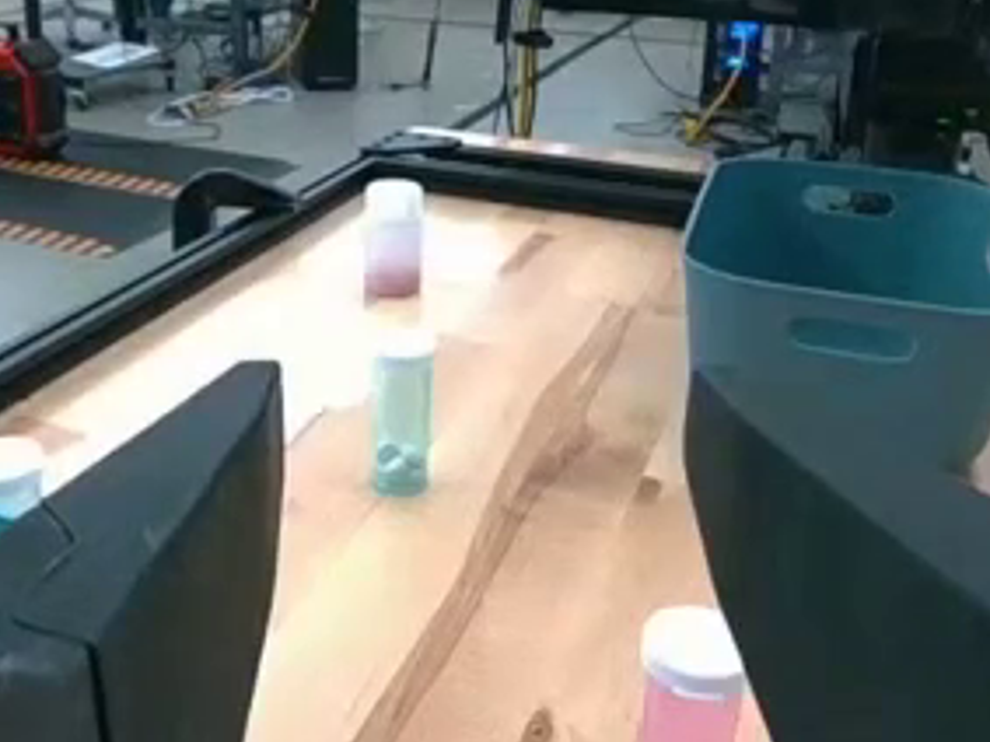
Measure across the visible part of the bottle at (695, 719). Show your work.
Actual span ≈ 2.4 cm
Opposite edges: (642, 717), (736, 722)
Apparent span = √((736 - 642)² + (722 - 717)²) = 94 px
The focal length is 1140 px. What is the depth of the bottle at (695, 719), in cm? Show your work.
Distance = focal length × actual span / apparent span = 1140 × 2.4 / 94 = 29.1 cm
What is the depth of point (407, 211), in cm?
66.2
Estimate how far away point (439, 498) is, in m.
0.45
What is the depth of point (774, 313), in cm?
45.9
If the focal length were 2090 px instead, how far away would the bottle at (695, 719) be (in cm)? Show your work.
Distance = focal length × actual span / apparent span = 2090 × 2.4 / 94 = 53.4 cm
